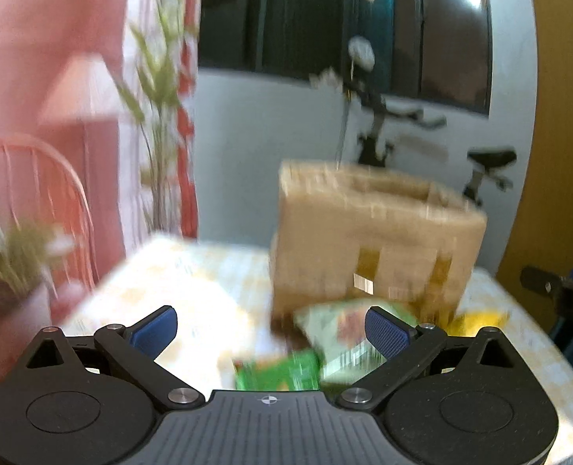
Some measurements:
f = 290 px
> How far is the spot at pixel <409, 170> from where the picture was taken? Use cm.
157 centimetres
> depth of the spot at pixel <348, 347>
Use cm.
25 centimetres
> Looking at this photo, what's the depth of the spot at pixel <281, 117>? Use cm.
148 centimetres
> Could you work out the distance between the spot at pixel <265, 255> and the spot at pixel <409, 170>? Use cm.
126 centimetres
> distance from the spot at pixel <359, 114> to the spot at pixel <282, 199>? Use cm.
165 centimetres
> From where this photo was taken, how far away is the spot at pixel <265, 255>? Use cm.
66 centimetres
